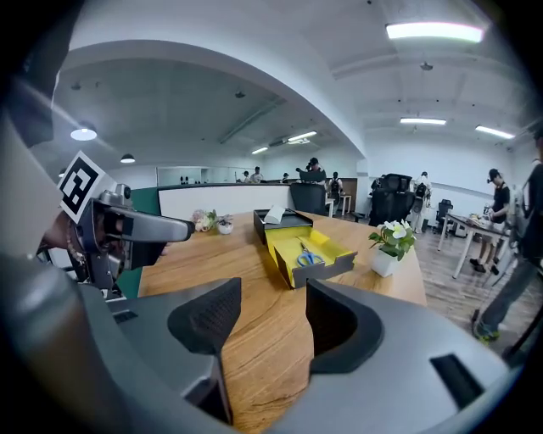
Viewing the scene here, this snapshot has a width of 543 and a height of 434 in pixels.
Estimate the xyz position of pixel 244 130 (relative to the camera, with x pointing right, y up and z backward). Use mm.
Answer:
(-1135, 3500, -4566)

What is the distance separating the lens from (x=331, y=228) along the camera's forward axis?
0.634 m

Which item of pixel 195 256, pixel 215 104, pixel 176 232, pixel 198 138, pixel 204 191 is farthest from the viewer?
pixel 198 138

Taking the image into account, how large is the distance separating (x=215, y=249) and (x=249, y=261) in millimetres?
141

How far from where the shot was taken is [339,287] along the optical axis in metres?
0.078

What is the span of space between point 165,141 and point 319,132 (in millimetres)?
6287

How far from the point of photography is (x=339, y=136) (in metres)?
2.319

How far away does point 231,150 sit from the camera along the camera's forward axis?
5.951 m

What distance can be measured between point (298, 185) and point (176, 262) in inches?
46.94

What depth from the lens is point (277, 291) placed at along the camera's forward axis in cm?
24.6

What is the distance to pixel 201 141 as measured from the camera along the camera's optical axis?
4901 mm

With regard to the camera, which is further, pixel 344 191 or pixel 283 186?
pixel 344 191

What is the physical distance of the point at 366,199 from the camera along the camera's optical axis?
3.844 meters

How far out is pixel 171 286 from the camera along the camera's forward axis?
0.226 m

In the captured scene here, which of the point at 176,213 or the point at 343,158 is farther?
the point at 343,158

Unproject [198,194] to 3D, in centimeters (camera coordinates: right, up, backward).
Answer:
(-44.8, 13.8, -71.0)

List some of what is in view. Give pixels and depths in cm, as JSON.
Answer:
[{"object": "scissors", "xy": [306, 253], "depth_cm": 36.7}]

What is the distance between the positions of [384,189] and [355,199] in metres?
3.909
